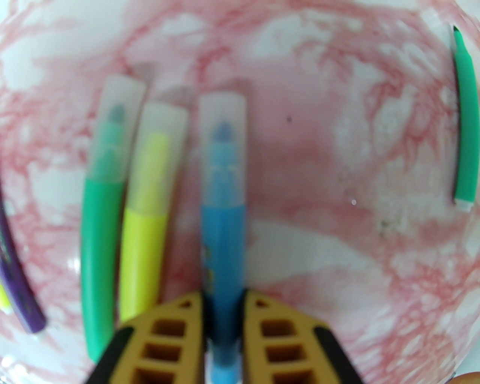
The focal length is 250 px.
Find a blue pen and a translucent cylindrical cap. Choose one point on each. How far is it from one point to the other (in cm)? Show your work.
Blue pen: at (222, 110), depth: about 8.2 cm
Translucent cylindrical cap: at (122, 95), depth: about 8.4 cm
Offset in the image plane: about 3.8 cm
Depth offset = 8.4 - 8.2 = 0.2 cm
Total distance = sqrt(offset in the image plane^2 + depth offset^2) = sqrt(3.8^2 + 0.2^2) = 3.8 cm
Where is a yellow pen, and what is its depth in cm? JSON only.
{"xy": [164, 123], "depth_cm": 8.5}
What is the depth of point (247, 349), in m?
0.055
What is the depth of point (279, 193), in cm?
9.1
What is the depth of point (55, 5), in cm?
7.7
